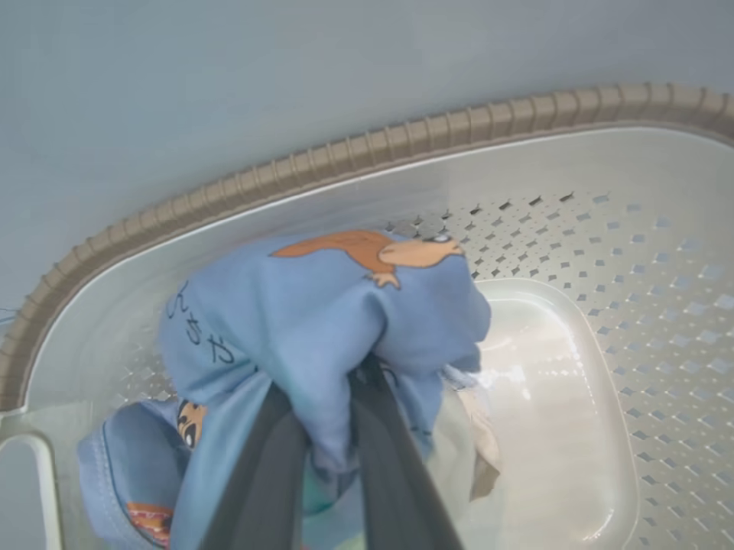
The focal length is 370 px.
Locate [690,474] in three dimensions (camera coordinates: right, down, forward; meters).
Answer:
(0.197, 0.122, 0.234)

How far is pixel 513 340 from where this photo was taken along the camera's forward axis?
24.9 centimetres

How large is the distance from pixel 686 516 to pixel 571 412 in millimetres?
95

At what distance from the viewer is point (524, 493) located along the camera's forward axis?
235 millimetres

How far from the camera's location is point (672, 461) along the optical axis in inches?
9.35

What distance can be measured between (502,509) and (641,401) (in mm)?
109

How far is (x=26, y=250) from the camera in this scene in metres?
0.174

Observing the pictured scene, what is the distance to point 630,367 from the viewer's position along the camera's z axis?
0.800ft

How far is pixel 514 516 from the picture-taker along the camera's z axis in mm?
232

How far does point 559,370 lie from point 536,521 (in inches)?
3.71

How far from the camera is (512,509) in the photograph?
233 mm

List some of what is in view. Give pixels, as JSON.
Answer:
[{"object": "basket", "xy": [369, 146]}, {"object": "clothes", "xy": [309, 305]}]

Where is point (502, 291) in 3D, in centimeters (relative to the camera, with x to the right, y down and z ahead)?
(8.8, 1.1, 25.4)

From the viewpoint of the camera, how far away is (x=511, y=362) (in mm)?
247
